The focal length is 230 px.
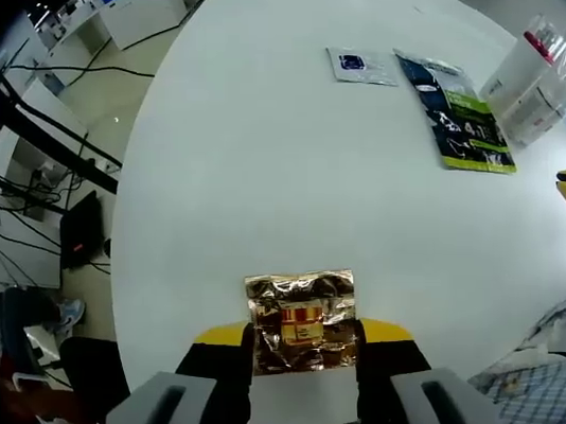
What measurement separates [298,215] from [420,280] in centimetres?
8.9

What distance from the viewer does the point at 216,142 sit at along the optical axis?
152 mm

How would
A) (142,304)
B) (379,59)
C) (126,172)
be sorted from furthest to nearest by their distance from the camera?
(379,59) → (126,172) → (142,304)

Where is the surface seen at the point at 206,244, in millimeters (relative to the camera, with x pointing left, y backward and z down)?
(48, -132, 20)

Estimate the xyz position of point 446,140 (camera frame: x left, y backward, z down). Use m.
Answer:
(-0.138, -0.146, -0.063)

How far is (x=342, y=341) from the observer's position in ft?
0.362

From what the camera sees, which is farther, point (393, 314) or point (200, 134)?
point (200, 134)

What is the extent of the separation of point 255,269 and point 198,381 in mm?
75

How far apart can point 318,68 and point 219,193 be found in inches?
5.61

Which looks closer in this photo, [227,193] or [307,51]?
[227,193]

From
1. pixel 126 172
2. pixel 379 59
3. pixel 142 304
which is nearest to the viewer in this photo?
pixel 142 304

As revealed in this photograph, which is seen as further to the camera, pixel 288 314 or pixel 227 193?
pixel 227 193

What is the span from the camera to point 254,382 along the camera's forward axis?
10.6cm

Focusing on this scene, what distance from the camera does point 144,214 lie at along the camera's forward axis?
0.139 metres

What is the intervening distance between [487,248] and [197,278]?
0.211 meters

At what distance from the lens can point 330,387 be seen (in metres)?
0.103

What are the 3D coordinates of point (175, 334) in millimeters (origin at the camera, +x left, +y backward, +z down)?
(71, -116, 77)

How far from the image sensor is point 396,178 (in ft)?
0.452

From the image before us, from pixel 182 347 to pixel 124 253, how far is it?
7.8 cm

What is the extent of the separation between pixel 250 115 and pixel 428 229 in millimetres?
152

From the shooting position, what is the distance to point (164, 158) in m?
0.151

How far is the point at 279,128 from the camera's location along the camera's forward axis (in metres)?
0.153

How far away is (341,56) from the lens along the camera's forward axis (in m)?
0.178
